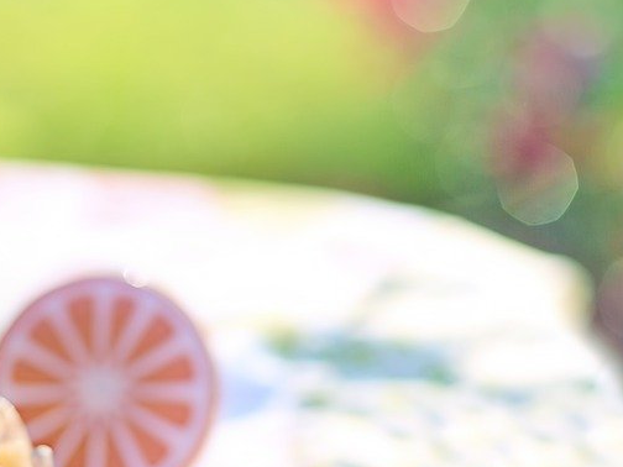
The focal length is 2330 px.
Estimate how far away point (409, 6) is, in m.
1.582
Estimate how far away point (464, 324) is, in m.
0.804
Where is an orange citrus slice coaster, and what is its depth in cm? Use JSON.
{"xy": [110, 382], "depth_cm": 65.1}
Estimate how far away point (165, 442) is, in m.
0.652
